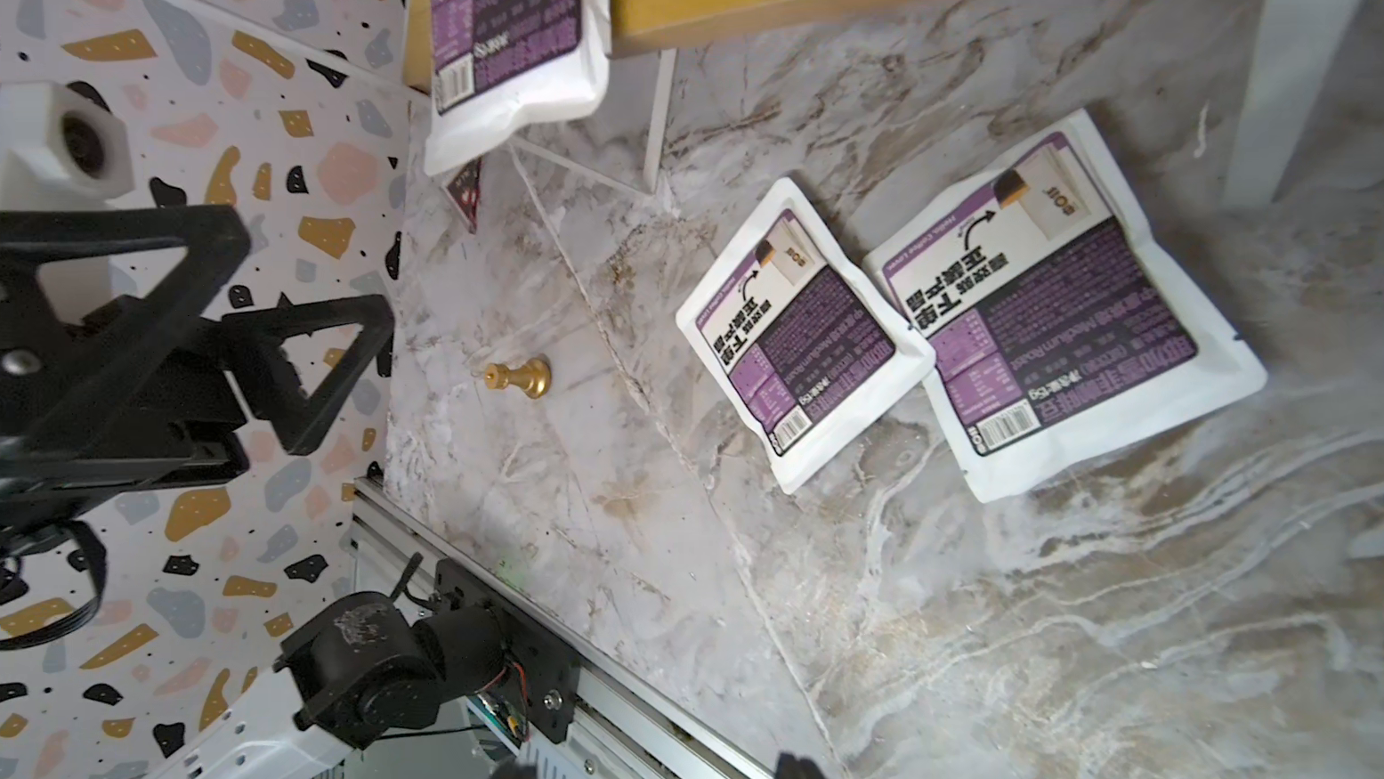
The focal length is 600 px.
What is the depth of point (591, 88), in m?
0.172
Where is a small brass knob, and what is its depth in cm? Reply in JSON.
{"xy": [530, 377], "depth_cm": 44.6}
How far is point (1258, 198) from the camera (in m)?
0.199
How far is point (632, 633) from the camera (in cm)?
40.5
